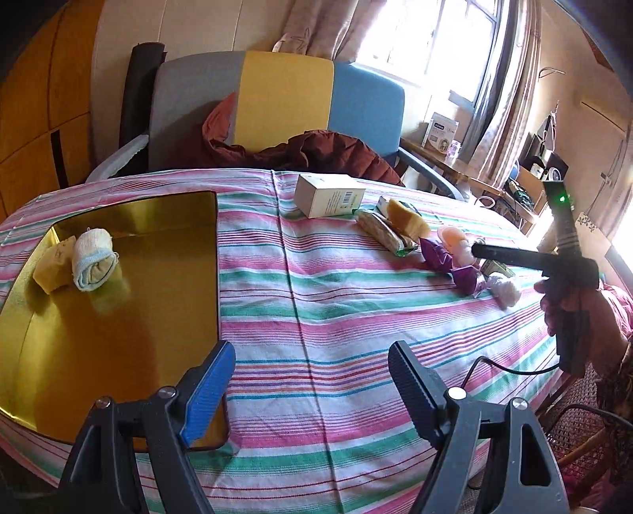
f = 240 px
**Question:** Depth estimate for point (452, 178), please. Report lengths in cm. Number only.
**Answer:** 93.2

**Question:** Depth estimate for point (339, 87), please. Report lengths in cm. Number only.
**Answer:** 79.4

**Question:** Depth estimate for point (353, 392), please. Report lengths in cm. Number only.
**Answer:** 17.8

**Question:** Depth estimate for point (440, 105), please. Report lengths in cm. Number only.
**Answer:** 114.3

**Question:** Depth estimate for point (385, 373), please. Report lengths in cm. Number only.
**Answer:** 19.2

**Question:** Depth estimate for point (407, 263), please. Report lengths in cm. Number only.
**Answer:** 32.1

